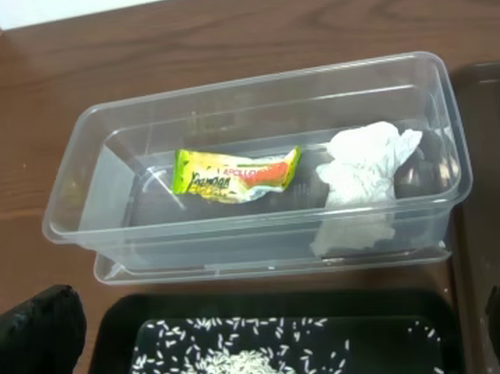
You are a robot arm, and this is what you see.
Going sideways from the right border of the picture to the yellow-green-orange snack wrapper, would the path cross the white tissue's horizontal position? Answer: yes
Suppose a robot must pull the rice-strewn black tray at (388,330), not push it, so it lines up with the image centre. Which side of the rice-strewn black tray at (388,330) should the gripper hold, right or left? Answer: left
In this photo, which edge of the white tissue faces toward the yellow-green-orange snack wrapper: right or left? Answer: left
